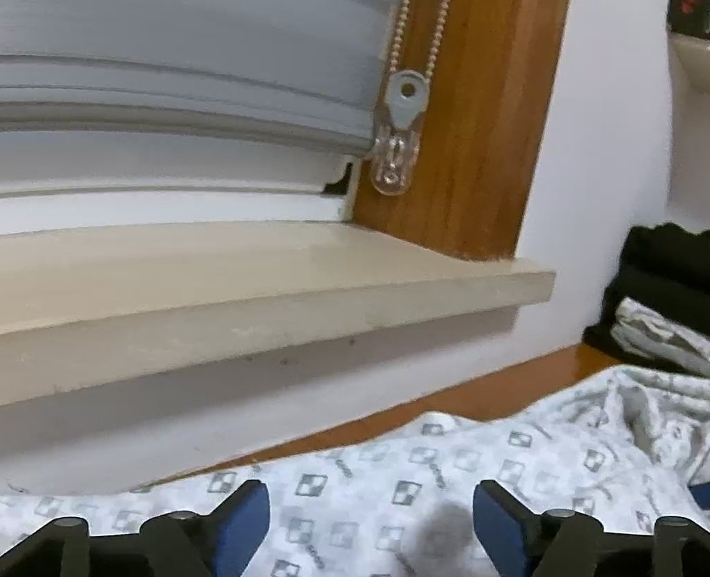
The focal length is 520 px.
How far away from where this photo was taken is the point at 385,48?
0.347m

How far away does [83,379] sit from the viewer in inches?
6.24

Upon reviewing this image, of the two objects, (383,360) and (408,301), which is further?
(383,360)

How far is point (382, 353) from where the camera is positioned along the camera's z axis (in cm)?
34.3

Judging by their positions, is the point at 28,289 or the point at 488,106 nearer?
the point at 28,289

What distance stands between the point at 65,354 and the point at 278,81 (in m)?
0.212

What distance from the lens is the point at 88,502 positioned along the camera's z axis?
0.581 ft

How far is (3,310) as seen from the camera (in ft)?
0.483

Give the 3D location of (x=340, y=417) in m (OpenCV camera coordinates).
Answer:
(-0.010, 0.083, 0.333)

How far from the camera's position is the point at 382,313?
0.870 feet

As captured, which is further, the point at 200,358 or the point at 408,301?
the point at 408,301

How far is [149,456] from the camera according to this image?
0.235 meters

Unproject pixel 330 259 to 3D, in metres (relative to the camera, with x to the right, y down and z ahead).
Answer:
(-0.013, -0.015, 0.282)

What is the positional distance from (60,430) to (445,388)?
0.979ft

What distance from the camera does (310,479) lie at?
0.616ft

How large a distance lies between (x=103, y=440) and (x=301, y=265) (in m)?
0.128

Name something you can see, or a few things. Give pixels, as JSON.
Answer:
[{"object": "beige window sill", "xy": [151, 305]}]

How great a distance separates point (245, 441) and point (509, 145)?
260 mm
